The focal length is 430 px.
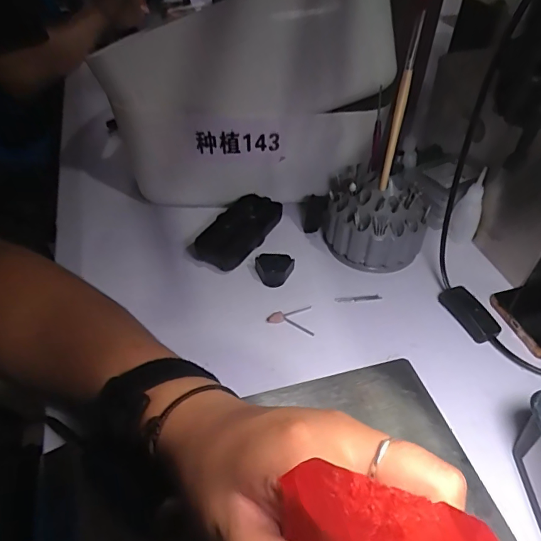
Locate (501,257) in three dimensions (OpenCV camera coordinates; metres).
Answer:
(0.241, -0.013, 0.443)

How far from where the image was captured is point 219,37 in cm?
45.6

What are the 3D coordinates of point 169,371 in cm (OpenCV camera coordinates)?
(-6.2, 6.2, 26.3)

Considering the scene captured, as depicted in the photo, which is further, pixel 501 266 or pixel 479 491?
pixel 501 266

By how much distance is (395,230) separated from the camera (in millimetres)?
422

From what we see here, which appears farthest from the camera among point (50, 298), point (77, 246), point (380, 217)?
point (77, 246)

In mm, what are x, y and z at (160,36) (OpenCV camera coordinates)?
(-102, -217, 432)

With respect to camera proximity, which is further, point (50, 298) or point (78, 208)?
point (78, 208)

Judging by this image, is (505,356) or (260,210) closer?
(505,356)

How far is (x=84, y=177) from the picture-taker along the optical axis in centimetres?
57.0

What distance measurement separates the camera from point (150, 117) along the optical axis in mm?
449

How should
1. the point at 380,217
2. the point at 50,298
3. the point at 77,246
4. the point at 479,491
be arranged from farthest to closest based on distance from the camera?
1. the point at 77,246
2. the point at 380,217
3. the point at 50,298
4. the point at 479,491

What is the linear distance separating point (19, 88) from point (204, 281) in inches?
25.87

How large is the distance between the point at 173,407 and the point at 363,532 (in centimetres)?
13.2

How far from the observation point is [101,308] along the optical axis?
32.5 cm

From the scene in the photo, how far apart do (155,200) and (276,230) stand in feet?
0.509

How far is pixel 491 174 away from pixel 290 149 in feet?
0.688

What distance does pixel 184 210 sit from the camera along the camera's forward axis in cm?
52.4

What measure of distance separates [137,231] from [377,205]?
264 millimetres

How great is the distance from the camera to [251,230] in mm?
481

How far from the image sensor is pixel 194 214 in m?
0.527

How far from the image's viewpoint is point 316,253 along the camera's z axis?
0.473 metres

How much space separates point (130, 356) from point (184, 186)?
285 millimetres
